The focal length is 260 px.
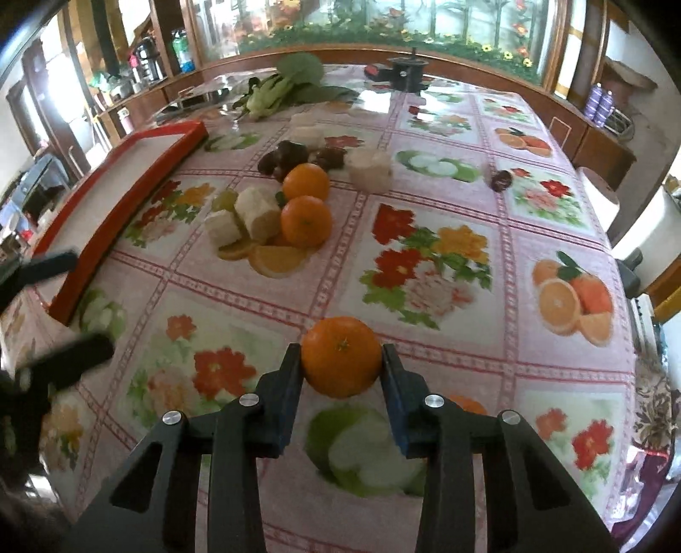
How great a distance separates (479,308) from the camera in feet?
0.482

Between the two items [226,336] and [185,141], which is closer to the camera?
[226,336]

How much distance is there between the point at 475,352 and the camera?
0.437 ft

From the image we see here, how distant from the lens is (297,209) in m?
0.159

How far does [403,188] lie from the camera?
207mm

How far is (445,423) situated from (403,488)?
0.071m

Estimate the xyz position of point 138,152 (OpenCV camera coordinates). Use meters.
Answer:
(-0.330, -0.216, 0.297)

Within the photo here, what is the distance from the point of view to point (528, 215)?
18.2 centimetres

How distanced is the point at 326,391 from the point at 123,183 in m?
0.380

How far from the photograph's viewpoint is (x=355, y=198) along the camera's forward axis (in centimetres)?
20.2

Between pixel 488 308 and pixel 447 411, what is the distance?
101mm

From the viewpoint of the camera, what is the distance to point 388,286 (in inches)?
6.30

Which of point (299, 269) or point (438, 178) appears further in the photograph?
point (438, 178)

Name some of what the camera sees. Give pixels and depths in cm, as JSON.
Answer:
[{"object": "tray", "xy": [141, 179], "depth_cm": 20.1}, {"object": "leafy green vegetable", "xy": [280, 91], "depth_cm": 29.7}, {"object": "pale chunk", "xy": [369, 168], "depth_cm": 18.3}]

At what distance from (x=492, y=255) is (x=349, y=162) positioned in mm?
129

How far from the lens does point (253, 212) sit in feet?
0.549

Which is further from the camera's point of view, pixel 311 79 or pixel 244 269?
pixel 311 79

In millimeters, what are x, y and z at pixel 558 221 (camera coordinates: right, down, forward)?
(203, -57, 173)
